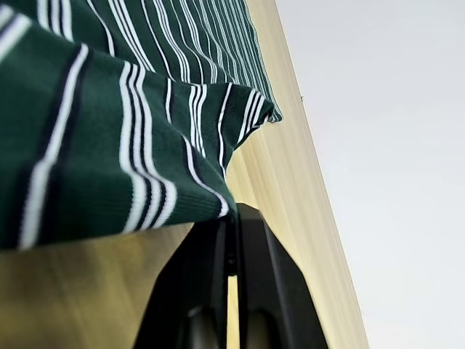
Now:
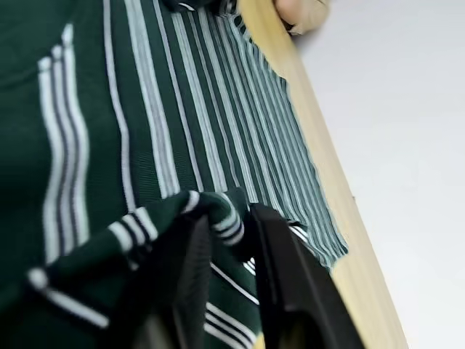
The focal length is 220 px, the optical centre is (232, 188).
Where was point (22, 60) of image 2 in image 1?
out of view
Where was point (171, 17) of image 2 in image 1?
out of view
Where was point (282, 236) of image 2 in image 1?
on the gripper
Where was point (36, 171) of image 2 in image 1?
moved
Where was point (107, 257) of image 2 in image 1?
moved
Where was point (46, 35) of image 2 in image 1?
out of view
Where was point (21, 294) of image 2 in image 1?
on the gripper
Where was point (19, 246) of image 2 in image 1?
on the gripper
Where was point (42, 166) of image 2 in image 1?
moved
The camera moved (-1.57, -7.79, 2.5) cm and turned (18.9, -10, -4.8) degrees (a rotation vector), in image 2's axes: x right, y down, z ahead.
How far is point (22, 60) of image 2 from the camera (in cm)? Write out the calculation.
Match in image 1: out of view, so can't triangulate
Estimated depth ~ 8.1 cm
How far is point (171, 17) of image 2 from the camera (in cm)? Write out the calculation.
Match in image 1: out of view, so can't triangulate
Estimated depth ~ 18.0 cm
